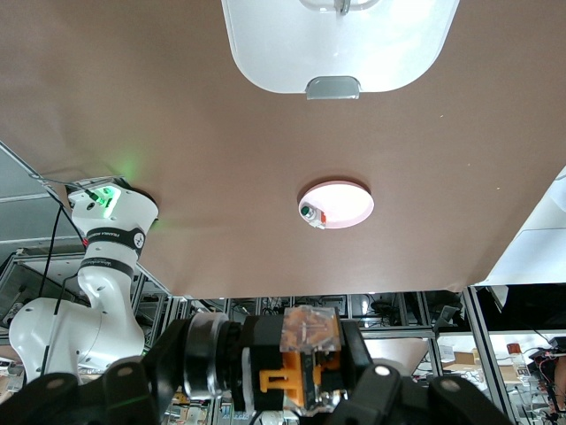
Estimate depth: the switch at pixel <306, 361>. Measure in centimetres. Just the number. 12.7
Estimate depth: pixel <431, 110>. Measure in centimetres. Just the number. 62.8
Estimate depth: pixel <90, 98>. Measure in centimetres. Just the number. 62.5
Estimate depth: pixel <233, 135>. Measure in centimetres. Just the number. 69.2
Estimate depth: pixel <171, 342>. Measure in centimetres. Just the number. 13.3
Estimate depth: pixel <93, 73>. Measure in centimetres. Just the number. 58.4
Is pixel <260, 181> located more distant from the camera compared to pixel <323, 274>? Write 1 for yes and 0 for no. 0
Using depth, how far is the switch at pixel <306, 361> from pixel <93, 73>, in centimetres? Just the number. 64.2
